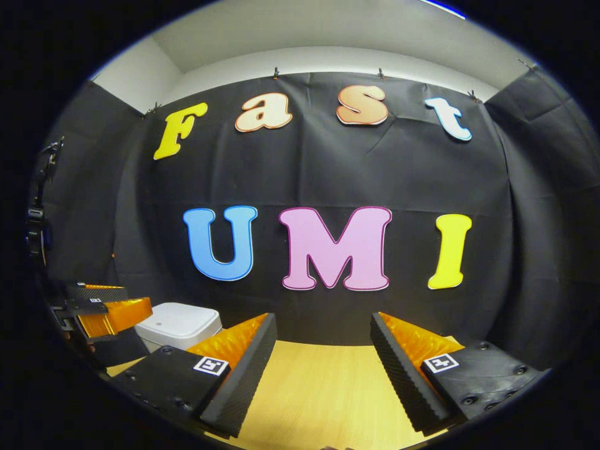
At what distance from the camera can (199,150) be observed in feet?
2.319

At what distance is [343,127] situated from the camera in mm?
585

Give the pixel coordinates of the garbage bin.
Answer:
[179, 325]

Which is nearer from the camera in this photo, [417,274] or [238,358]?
[238,358]

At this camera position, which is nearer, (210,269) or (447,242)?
(447,242)

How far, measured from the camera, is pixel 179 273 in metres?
0.749

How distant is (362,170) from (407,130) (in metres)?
0.240

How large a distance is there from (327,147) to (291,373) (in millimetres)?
873

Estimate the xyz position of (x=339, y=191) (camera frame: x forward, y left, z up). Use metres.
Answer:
(0.598, -0.119, 0.117)

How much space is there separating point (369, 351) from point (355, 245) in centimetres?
51.5

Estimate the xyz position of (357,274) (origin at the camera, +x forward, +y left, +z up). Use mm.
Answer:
(613, -185, -181)

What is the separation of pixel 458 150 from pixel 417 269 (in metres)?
0.505

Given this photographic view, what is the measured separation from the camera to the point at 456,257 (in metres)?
0.513

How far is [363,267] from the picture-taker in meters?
0.607

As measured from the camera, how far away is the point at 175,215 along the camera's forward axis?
0.734 metres

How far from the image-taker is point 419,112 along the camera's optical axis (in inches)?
20.77

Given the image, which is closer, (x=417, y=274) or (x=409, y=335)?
(x=409, y=335)

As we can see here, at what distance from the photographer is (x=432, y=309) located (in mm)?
558
